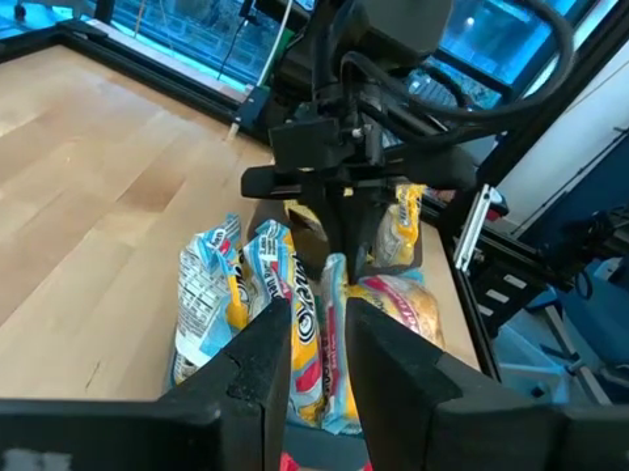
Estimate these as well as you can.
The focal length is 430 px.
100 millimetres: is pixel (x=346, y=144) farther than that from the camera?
Yes.
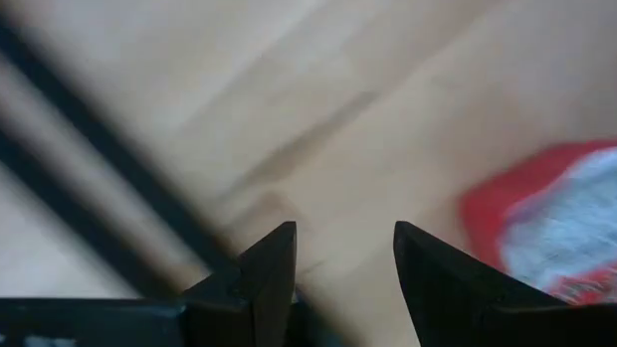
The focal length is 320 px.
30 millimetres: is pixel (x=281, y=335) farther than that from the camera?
Yes.
